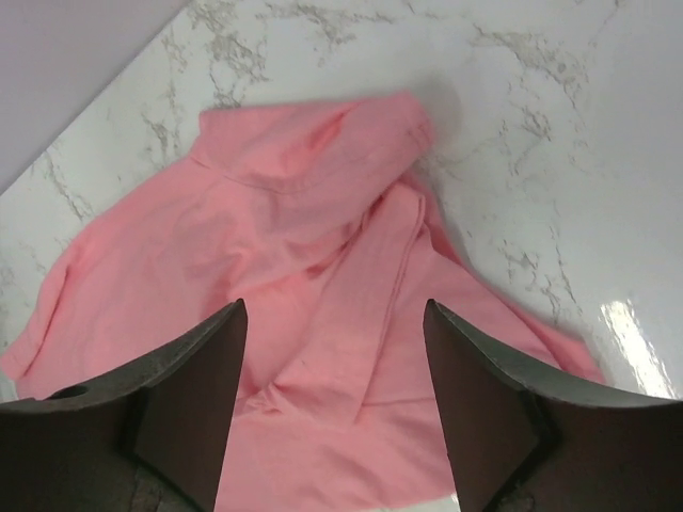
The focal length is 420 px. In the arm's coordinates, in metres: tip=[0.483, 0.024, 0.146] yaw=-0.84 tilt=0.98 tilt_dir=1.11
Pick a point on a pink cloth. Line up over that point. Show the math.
Pink cloth: at (292, 210)
Where the gripper would land: (436, 292)
Gap right in the picture ≈ -0.099 m
Gap up in the picture ≈ 0.058 m
Picture right, in the arm's axes = (cos(yaw), sin(yaw)) = (cos(-0.84), sin(-0.84)) = (0.667, -0.745)
Picture up, in the arm's axes = (-sin(yaw), cos(yaw)) = (0.745, 0.667)
Move = gap right × picture right + gap up × picture up = -0.099 × (0.667, -0.745) + 0.058 × (0.745, 0.667) = (-0.023, 0.112) m
Target = tip + move = (0.483, 0.024) + (-0.023, 0.112) = (0.460, 0.136) m
Distance to move = √((-0.023)² + 0.112²) = 0.114 m
Lined up before moving (within 0.02 m)? 0.114 ≥ 0.02, so no
